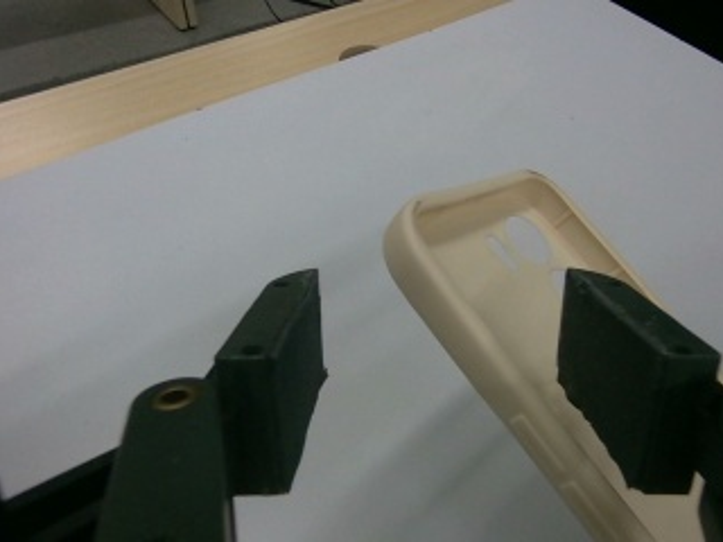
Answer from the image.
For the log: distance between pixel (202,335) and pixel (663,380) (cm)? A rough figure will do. 19 cm
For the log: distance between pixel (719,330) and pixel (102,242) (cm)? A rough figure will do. 32 cm
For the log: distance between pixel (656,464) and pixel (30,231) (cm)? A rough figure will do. 28 cm
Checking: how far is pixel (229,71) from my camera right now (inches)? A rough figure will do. 15 in
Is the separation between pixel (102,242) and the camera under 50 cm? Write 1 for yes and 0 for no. 1
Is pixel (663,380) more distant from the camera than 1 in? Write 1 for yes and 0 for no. 1
